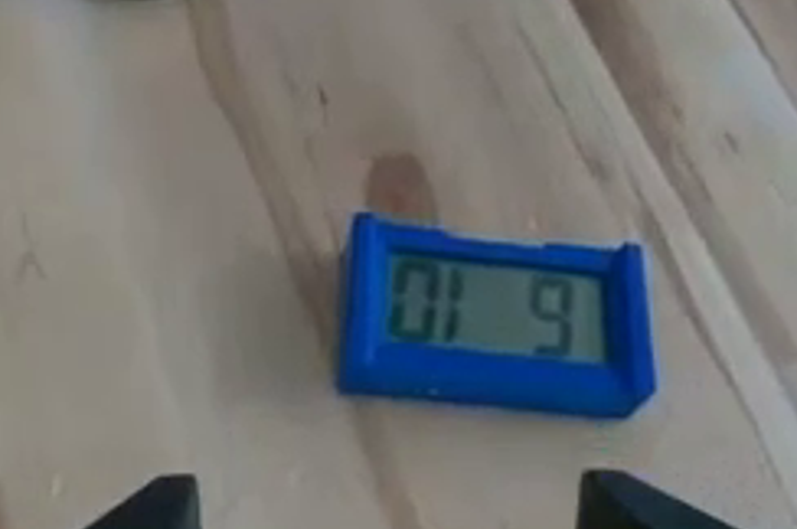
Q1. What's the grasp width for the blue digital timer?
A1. Around 3.4 centimetres across.

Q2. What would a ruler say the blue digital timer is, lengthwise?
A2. Estimated 6.2 centimetres.

